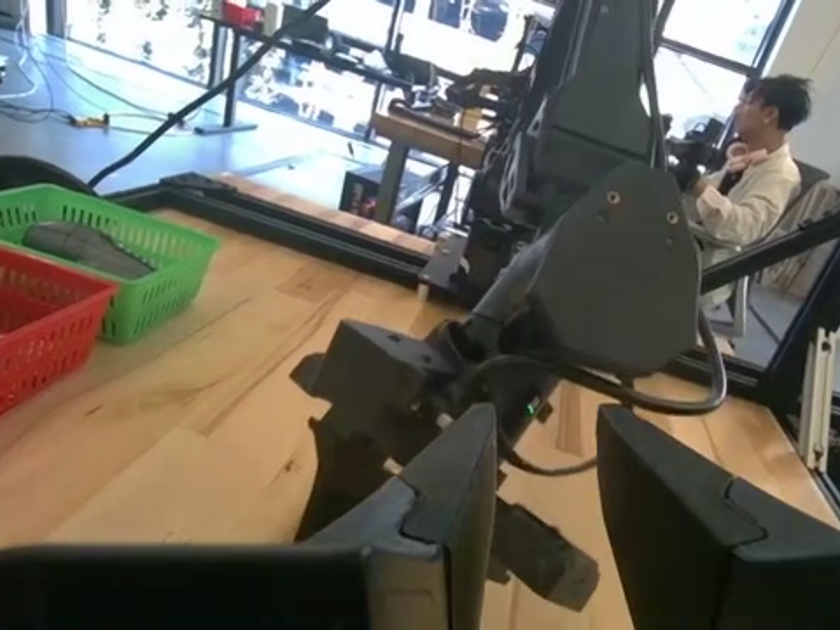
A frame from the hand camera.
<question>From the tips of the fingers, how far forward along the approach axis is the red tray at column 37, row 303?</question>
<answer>9.6 in</answer>
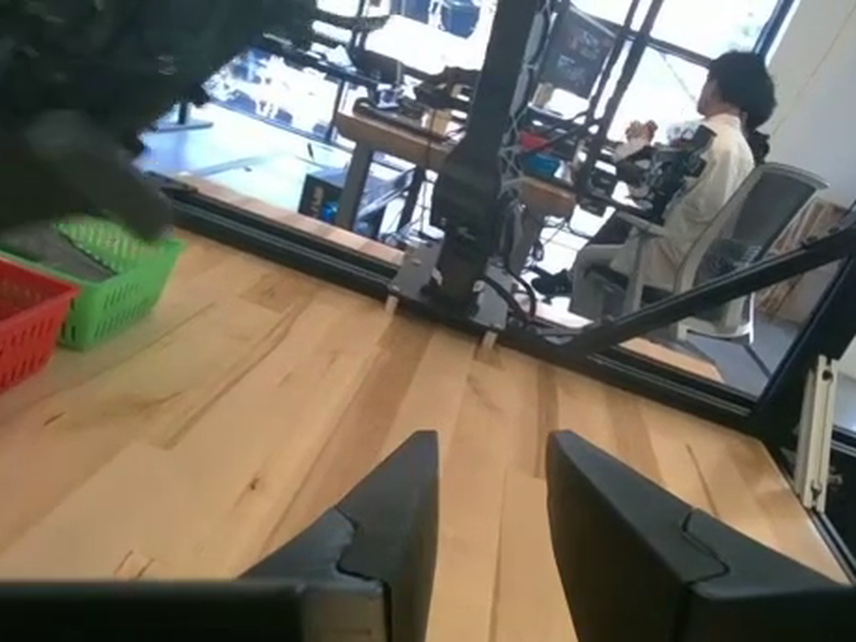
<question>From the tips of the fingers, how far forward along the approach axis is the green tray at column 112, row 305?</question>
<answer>11.5 in</answer>
